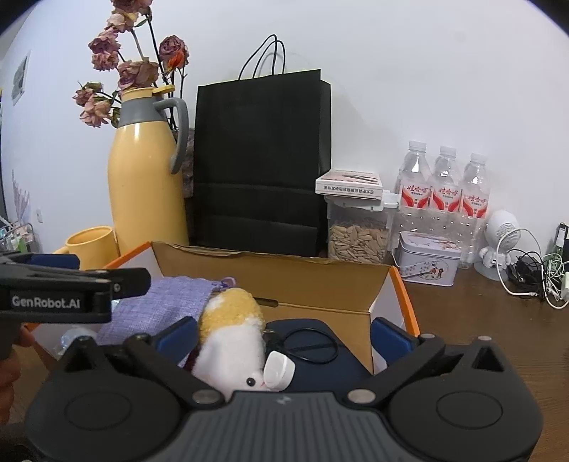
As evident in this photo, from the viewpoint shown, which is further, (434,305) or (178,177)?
(178,177)

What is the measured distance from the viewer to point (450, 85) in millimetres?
350

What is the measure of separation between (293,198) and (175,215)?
20.3 cm

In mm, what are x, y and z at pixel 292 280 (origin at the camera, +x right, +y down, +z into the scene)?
(10, 29, 316)

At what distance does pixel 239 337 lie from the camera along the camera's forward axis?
194mm

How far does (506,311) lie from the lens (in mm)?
299

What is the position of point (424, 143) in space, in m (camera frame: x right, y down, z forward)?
(0.251, -0.203, 0.394)

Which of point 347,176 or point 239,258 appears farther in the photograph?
point 347,176

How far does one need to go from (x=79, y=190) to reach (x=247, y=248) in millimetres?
850

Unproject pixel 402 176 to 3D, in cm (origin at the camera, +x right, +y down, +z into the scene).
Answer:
(21.3, -14.4, 42.9)

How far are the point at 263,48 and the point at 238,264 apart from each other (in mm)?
466

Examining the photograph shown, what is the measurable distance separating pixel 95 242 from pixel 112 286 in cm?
30.3

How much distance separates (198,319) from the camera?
211 mm

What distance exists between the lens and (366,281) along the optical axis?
0.295 metres

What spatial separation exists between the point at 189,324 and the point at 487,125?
22.71 inches

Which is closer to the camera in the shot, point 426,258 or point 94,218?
point 426,258

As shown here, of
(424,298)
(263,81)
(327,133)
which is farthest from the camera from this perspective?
(327,133)

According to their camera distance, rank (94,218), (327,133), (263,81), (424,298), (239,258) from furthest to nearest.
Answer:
(94,218) → (327,133) → (263,81) → (424,298) → (239,258)

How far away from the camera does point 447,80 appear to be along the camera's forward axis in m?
0.349

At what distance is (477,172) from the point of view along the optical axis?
1.228 ft

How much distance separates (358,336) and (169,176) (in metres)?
0.360

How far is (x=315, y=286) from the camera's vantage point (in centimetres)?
31.2

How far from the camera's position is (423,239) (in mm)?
397
